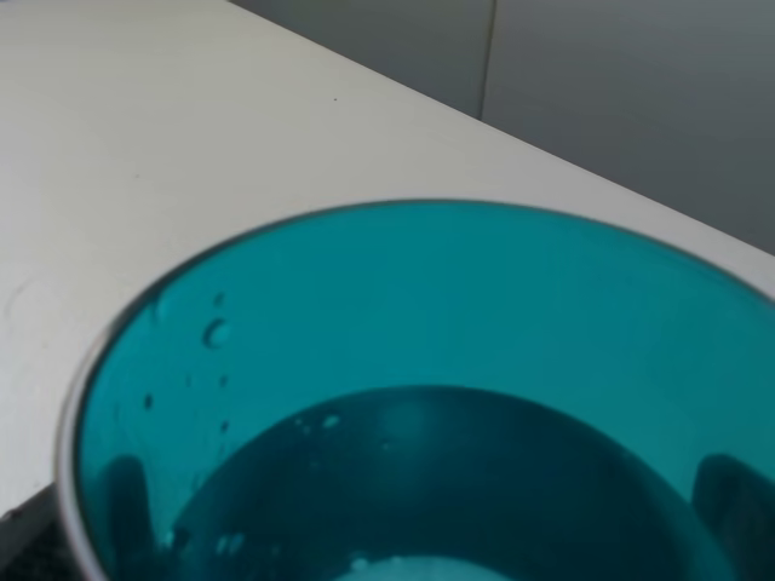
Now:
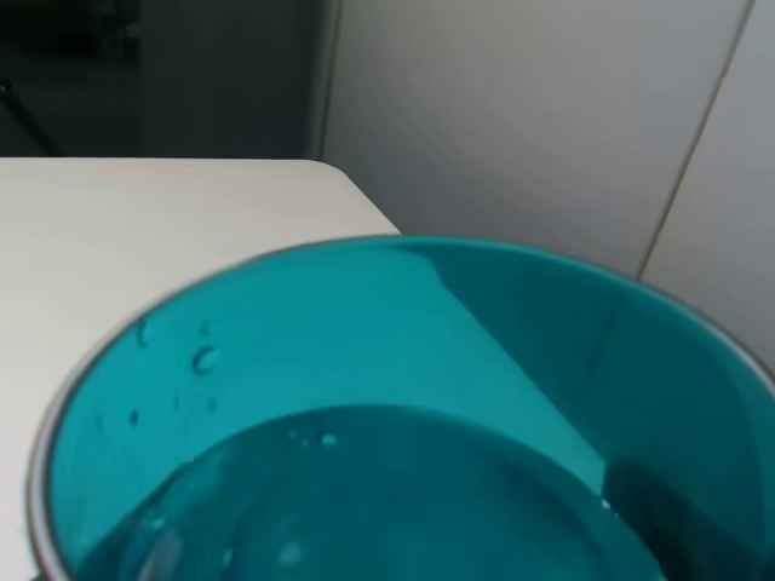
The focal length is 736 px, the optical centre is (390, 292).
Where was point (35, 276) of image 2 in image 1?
out of view
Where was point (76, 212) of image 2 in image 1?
out of view
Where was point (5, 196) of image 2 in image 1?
out of view
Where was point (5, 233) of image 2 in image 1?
out of view
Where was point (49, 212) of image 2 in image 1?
out of view
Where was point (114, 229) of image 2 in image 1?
out of view
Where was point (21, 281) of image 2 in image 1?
out of view
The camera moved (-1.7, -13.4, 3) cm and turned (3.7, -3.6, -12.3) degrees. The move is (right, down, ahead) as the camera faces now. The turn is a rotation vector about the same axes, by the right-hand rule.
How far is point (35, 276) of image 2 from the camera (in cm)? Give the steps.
Same point in image 1: out of view, so can't triangulate
Estimated depth ≈ 37.5 cm
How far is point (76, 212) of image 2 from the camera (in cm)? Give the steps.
Same point in image 1: out of view, so can't triangulate
Estimated depth ≈ 43.2 cm
